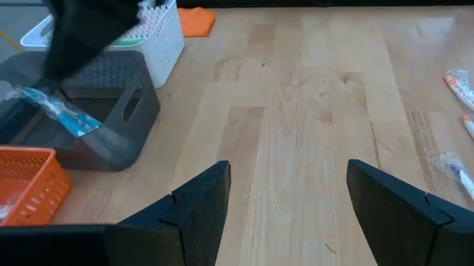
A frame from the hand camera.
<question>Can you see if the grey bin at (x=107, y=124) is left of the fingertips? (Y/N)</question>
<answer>Y</answer>
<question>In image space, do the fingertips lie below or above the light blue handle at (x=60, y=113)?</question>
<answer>In the 2D image, the fingertips are below the light blue handle at (x=60, y=113).</answer>
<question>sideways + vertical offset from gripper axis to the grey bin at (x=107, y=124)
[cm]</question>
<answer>Go 16.9 cm left and 3.7 cm down.</answer>
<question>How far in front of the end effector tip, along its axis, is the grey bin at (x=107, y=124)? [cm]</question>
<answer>Estimated 15.3 cm.</answer>
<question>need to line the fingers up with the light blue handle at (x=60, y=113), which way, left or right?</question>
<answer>The answer is left.</answer>
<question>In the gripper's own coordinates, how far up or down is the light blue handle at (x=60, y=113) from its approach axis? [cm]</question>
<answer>It's 5.3 cm down.</answer>
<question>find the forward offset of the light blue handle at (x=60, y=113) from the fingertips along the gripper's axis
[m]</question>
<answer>I'd say 0.237 m.</answer>
